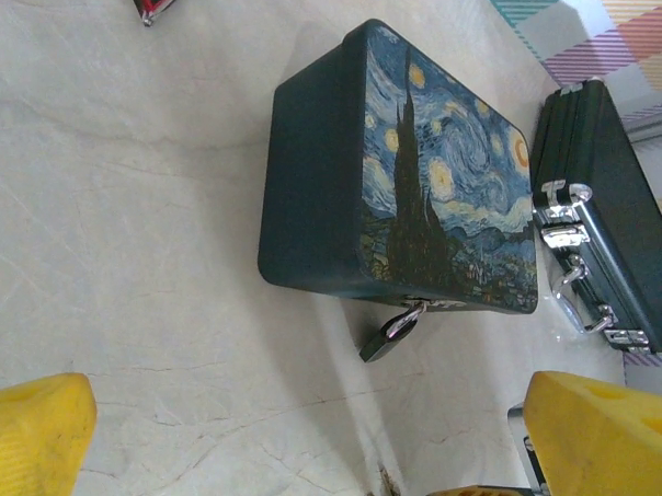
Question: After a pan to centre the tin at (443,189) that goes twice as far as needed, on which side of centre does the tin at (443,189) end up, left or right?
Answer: left

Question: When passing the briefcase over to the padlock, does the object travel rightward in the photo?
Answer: no

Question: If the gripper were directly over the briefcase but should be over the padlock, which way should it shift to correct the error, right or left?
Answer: left

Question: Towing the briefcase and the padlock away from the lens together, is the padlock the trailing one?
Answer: yes

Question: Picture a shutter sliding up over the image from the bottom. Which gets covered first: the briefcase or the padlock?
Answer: the padlock

